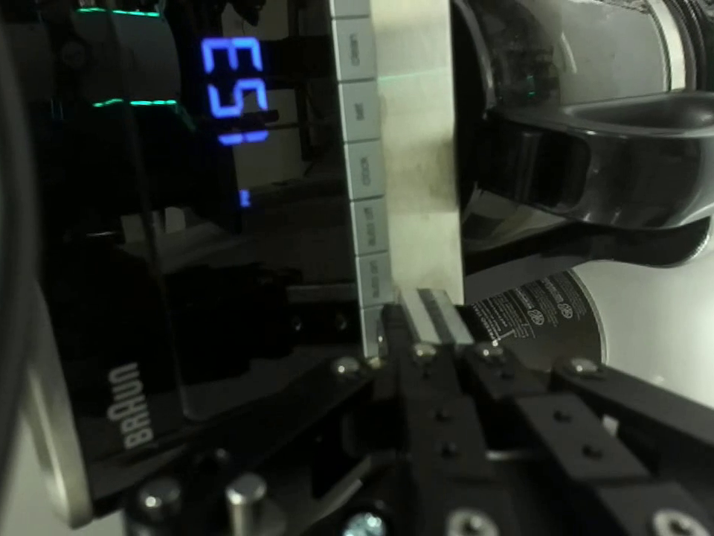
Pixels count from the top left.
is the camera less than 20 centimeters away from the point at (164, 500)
Yep.

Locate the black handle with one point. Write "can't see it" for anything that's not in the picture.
(659, 164)

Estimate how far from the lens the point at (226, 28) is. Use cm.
13.3 centimeters.

